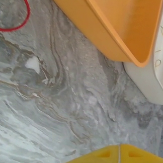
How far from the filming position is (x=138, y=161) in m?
0.070

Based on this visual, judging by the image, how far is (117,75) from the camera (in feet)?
1.336

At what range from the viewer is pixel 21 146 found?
24.2 centimetres

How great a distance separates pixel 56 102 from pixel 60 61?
56mm

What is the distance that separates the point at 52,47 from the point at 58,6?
58mm

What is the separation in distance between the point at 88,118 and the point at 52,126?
0.079 metres

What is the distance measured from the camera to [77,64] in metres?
0.309

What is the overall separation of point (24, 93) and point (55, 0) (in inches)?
4.63

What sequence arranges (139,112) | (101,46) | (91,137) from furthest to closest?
(139,112), (91,137), (101,46)

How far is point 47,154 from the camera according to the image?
0.271 m

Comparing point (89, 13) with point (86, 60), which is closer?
point (89, 13)

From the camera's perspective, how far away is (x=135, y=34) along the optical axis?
0.383m

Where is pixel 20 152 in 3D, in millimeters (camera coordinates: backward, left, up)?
(-241, 69, -82)

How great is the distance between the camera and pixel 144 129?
0.539 meters

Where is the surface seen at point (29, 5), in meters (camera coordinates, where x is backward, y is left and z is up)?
(-0.241, 0.059, 0.089)

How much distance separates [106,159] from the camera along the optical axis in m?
0.074

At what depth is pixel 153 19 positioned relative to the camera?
379 millimetres

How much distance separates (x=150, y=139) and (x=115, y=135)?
23.6 cm

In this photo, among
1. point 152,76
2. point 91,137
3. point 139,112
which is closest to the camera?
point 91,137

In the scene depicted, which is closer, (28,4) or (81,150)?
(28,4)

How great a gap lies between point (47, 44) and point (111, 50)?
0.327 ft

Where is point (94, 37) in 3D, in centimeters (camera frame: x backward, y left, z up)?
(-28.8, -2.0, 6.4)
